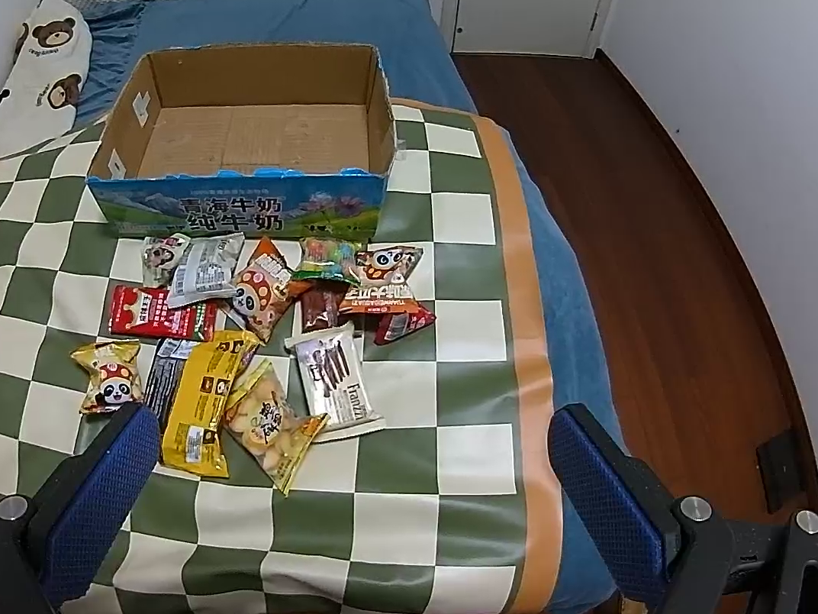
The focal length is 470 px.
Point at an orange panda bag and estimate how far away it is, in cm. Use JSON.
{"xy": [264, 295], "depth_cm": 49.3}
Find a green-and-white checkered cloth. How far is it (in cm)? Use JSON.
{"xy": [404, 519], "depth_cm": 38.5}
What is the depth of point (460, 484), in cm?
40.4
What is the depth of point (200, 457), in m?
0.416
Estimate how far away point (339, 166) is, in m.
0.604
